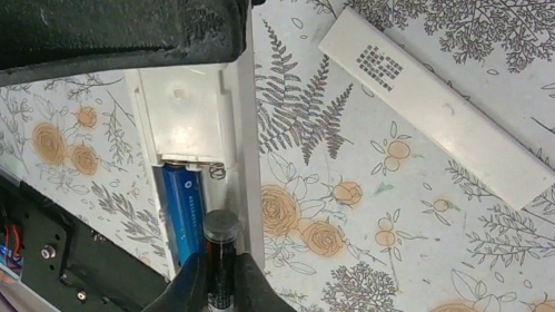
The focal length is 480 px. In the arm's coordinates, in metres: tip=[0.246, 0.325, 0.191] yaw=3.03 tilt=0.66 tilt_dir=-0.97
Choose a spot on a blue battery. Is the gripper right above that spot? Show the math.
Blue battery: pixel (181, 179)
Spot straight below the gripper: (357, 131)
Offset right in the picture ≈ -0.006 m
Offset up in the picture ≈ 0.028 m (measured parallel to the ground, though from here the point appears below the landing spot)
Picture right, in the arm's axes = (cos(yaw), sin(yaw)) = (cos(3.03), sin(3.03)) = (-0.994, 0.111)
Picture up, in the arm's axes = (-sin(yaw), cos(yaw)) = (-0.111, -0.994)
Move = offset right × picture right + offset up × picture up = -0.006 × (-0.994, 0.111) + 0.028 × (-0.111, -0.994) = (0.003, -0.028) m
Target = tip + move = (0.246, 0.325) + (0.003, -0.028) = (0.249, 0.297) m
Length of the move = √(0.003² + (-0.028)²) = 0.028 m
Lined up (within 0.02 m)? 0.028 ≥ 0.02, so no
